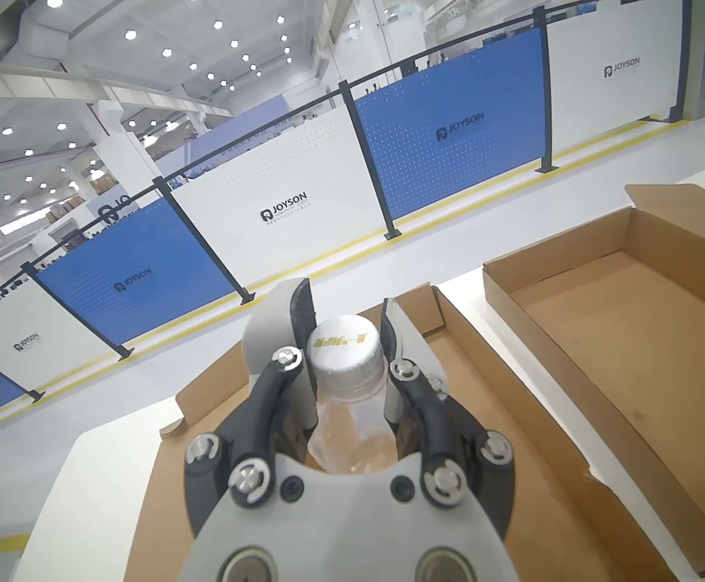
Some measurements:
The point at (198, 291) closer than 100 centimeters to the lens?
No
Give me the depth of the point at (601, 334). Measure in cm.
27.8 centimeters
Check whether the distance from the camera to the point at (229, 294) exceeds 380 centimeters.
No
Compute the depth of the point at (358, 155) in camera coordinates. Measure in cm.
199.3 centimeters
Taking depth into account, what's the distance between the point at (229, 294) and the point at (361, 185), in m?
1.607 meters
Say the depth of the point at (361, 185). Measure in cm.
212.7 centimeters
